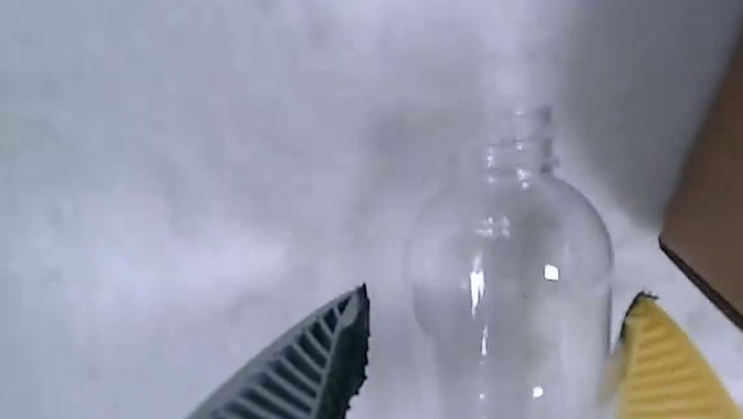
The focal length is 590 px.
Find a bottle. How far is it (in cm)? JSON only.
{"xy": [509, 263], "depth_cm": 13.1}
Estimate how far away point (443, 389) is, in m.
0.145
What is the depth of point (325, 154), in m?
0.130
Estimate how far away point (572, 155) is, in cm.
13.0
